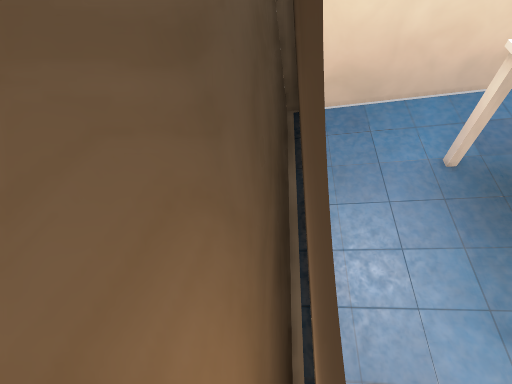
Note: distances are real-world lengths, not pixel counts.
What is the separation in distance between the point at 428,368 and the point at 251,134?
4.219ft

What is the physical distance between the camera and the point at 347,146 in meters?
1.855

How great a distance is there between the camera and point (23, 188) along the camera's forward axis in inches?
3.65

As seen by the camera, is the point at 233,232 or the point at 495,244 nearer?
the point at 233,232

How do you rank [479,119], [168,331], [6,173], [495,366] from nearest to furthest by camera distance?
[6,173], [168,331], [495,366], [479,119]

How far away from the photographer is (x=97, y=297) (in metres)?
0.122

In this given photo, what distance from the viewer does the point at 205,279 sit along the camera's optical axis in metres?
0.251

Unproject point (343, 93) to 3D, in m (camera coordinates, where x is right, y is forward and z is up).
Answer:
(0.677, 2.007, 0.762)

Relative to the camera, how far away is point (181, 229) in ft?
0.684

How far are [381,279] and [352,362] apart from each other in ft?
1.365

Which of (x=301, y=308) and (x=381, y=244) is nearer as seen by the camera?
(x=301, y=308)

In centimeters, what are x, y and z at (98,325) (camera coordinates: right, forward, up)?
(-7.4, 12.2, -6.3)

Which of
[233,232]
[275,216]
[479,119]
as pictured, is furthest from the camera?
[479,119]

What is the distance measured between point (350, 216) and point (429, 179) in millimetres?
549

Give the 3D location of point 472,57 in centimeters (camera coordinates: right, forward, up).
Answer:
(144.3, 173.0, 89.7)

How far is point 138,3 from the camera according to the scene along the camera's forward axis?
0.552ft

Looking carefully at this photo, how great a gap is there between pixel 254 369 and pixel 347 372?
3.172ft

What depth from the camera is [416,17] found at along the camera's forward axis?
5.092ft

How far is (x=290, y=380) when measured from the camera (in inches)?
42.12

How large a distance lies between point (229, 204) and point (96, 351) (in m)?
0.237

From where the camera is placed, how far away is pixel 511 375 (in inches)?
41.37

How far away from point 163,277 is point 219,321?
0.442ft

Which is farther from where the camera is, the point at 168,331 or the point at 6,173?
the point at 168,331
